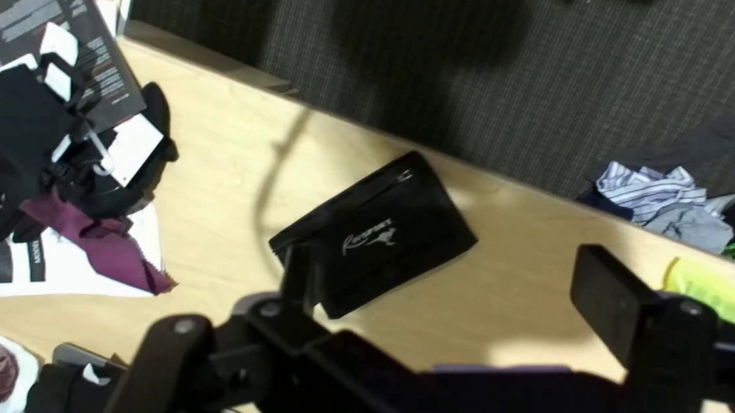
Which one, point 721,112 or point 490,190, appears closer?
point 490,190

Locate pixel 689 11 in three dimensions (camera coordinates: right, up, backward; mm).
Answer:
(684, 415, -1049)

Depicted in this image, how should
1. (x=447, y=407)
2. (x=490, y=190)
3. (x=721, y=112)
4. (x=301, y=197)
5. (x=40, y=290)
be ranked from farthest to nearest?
(x=721, y=112) > (x=40, y=290) > (x=301, y=197) > (x=490, y=190) > (x=447, y=407)

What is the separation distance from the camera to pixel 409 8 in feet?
3.709

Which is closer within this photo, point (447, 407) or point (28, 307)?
point (447, 407)

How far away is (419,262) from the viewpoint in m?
0.443

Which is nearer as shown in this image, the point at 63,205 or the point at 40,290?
the point at 63,205

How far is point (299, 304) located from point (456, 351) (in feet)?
1.295

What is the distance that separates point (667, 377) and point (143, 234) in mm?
489

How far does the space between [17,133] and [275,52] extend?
85.4 cm

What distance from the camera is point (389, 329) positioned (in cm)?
48.6

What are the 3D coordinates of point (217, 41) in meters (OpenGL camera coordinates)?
(-0.380, 0.416, -1.214)

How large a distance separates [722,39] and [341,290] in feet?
3.531

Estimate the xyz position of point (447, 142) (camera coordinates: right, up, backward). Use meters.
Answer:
(0.198, 0.160, -1.205)

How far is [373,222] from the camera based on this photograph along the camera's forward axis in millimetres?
438

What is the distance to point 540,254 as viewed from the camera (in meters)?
0.439

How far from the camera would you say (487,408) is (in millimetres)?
81

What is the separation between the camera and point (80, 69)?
15.66 inches

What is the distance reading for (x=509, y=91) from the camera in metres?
1.149

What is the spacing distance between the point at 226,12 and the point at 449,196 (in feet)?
3.241

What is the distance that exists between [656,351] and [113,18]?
0.494 m

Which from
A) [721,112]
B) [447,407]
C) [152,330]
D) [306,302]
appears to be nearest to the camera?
[447,407]

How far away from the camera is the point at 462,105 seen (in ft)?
3.853
